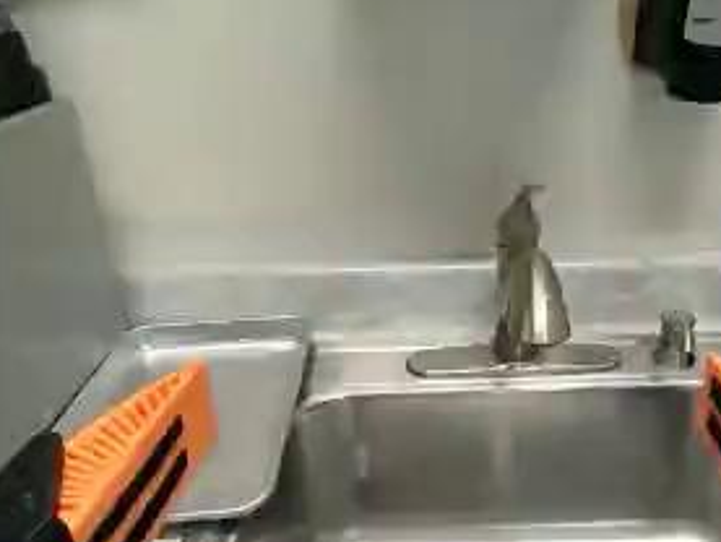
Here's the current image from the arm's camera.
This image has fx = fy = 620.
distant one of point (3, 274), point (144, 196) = Point (144, 196).
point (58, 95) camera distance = 748 mm.
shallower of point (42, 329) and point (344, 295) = Point (42, 329).
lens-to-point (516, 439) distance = 723 mm.
